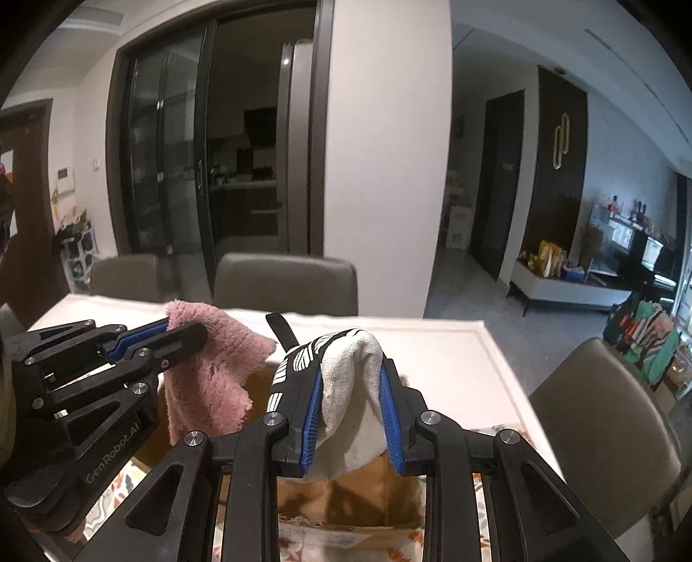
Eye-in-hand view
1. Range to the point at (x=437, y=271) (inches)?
The point at (x=437, y=271) sits 105.3 inches from the camera.
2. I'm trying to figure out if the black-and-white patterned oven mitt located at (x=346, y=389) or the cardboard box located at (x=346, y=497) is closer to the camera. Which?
The nearer to the camera, of the black-and-white patterned oven mitt located at (x=346, y=389) and the cardboard box located at (x=346, y=497), is the black-and-white patterned oven mitt.
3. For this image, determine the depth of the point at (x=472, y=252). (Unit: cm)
From where the picture was taken, the point at (x=472, y=252) is about 315.7 centimetres away.
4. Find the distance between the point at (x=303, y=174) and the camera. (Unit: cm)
Measured from the camera, the point at (x=303, y=174) is 127.5 centimetres away.
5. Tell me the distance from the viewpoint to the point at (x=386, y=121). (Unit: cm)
The estimated depth of the point at (x=386, y=121) from the camera is 103.0 centimetres.
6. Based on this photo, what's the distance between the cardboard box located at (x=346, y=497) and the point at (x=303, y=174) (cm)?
The cardboard box located at (x=346, y=497) and the point at (x=303, y=174) are 137.2 centimetres apart.
